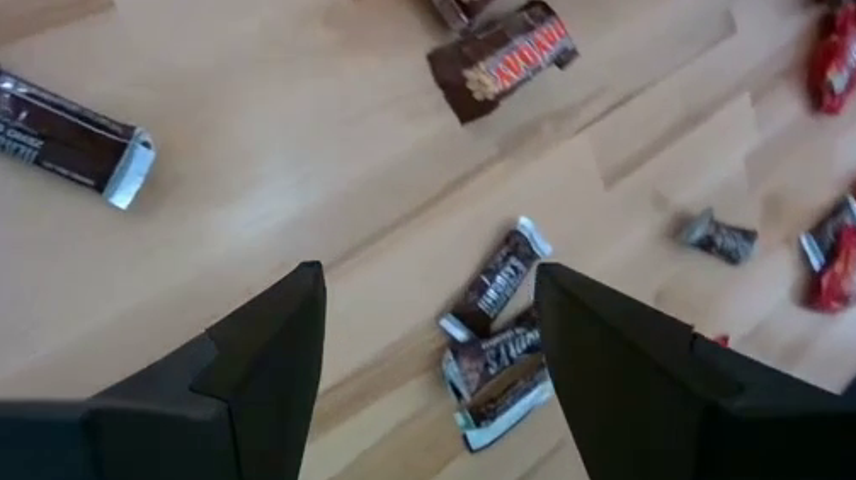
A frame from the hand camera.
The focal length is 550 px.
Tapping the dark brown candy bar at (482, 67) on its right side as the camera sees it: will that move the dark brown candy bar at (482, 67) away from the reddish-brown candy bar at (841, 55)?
Yes.
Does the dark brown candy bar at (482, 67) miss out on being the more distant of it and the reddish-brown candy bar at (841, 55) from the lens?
Yes.
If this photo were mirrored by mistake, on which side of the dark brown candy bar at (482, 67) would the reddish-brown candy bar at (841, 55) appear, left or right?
Left.
